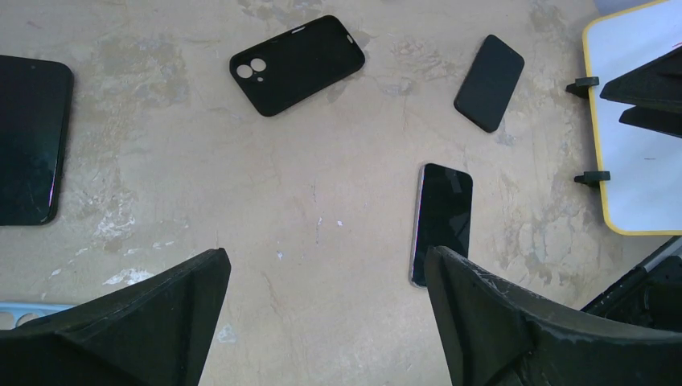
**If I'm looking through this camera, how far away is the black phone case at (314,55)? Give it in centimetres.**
40.1 centimetres.

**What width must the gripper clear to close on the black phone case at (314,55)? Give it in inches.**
3.1 inches.

